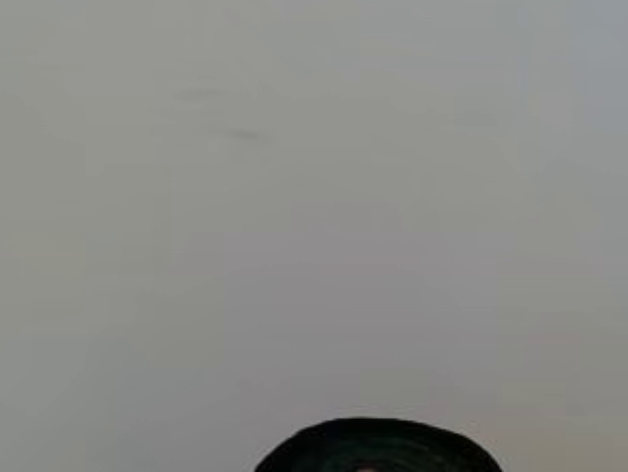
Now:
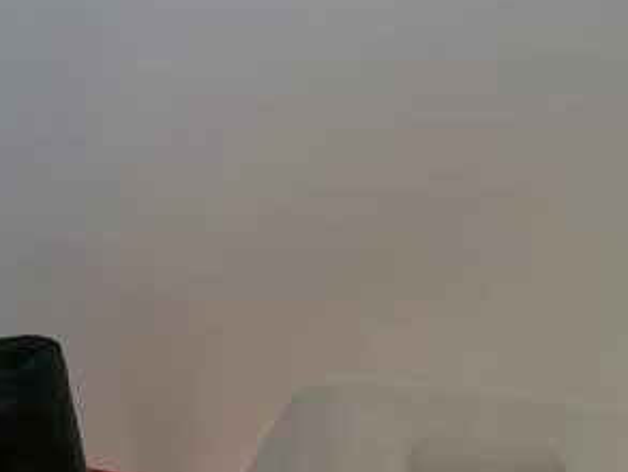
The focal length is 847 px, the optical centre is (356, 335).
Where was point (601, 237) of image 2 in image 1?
out of view
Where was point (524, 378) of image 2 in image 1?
out of view
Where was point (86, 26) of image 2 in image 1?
[429, 287]
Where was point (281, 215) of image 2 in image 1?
out of view
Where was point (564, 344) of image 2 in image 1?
out of view
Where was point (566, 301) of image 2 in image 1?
out of view
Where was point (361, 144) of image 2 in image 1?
out of view
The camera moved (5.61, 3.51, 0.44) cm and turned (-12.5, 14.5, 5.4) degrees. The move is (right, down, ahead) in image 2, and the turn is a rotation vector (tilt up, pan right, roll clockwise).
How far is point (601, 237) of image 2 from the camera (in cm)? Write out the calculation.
In image 1: out of view, so can't triangulate
Depth by eye ≈ 41.3 cm
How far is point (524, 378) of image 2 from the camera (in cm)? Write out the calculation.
In image 1: out of view, so can't triangulate
Depth by eye ≈ 45.4 cm
